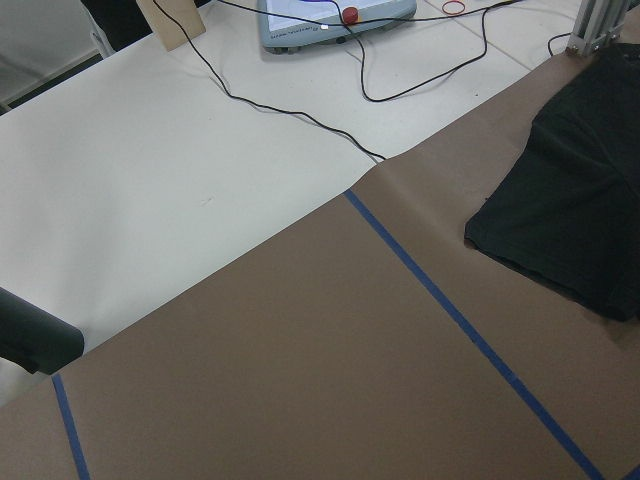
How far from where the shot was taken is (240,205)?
0.732m

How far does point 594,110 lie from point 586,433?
386mm

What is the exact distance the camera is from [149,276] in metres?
0.693

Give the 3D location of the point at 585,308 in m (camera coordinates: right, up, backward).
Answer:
(0.263, -0.065, -0.461)

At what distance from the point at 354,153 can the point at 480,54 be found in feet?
0.971

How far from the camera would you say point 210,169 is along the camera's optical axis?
78.1 cm

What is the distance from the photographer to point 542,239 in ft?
1.655

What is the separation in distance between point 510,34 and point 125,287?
77.1 centimetres

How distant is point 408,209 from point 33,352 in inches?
19.36

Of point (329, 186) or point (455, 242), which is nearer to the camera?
point (455, 242)

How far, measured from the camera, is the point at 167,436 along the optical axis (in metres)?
0.472

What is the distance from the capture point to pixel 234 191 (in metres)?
0.749

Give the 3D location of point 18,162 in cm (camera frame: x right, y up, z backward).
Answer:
(-57.1, 15.2, -87.7)

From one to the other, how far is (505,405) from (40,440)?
478mm

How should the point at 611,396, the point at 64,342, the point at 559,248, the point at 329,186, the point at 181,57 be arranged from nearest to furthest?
the point at 611,396 < the point at 559,248 < the point at 64,342 < the point at 329,186 < the point at 181,57

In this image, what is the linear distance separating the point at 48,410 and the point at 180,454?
0.169m

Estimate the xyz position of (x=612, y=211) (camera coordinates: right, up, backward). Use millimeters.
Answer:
(317, 34, -504)

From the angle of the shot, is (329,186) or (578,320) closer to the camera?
(578,320)

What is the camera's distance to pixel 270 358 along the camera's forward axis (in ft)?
1.619

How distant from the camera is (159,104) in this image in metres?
0.889

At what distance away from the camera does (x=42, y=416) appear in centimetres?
50.7

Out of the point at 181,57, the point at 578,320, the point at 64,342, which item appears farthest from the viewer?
the point at 181,57

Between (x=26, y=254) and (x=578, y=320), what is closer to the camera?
(x=578, y=320)
